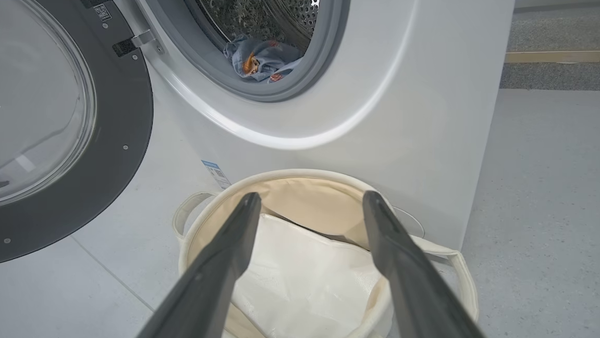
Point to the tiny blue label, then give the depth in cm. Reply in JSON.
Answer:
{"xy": [216, 172], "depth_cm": 69.0}

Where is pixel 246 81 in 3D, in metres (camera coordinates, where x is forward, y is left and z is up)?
(0.437, 0.090, 0.148)

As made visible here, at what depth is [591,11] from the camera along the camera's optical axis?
69.4 cm

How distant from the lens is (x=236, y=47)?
456mm

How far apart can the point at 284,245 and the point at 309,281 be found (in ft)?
0.24

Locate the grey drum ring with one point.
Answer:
[330, 38]

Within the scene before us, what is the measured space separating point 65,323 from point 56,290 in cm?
14.4

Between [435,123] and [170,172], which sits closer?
[435,123]

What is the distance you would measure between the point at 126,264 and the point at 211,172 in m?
0.32

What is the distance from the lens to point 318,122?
38.1 centimetres

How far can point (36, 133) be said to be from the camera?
1.178 ft

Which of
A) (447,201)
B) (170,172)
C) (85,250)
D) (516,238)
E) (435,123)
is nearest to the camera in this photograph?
(435,123)

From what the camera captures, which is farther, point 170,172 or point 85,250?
point 170,172

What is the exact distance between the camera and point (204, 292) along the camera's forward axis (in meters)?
0.07

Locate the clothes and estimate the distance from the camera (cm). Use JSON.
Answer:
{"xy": [259, 61], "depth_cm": 44.3}

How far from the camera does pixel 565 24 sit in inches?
27.38

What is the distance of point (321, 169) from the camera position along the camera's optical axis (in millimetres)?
423

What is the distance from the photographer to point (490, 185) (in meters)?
0.53

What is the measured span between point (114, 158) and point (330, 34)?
0.41 metres

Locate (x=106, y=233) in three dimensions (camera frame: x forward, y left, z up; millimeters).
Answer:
(813, 598, -201)
